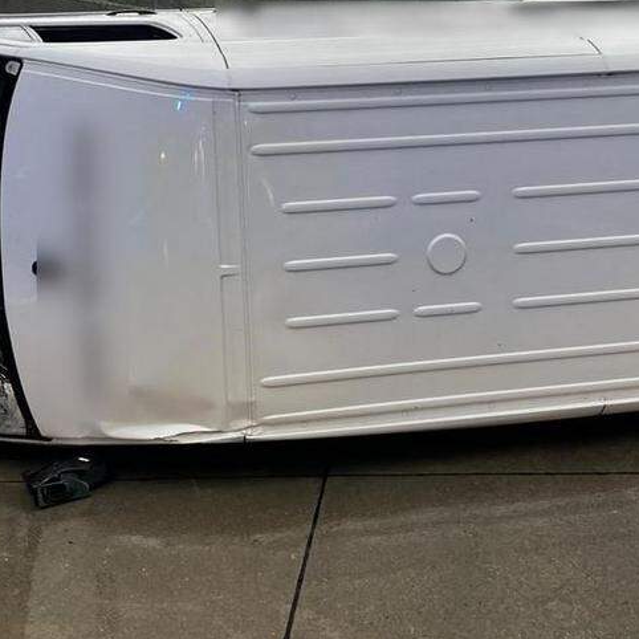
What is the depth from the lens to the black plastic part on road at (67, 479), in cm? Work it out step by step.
Opposite edges: (27, 491), (109, 468)
Actual size across the line of sight ≈ 30.5 cm
Size in pixels = sqrt((109 - 27)^2 + (491 - 468)^2) = 85 px
Focal length ≈ 920 px
Depth = focal length * actual size / size in pixels = 920 * 30.5 / 85 = 330.1 cm
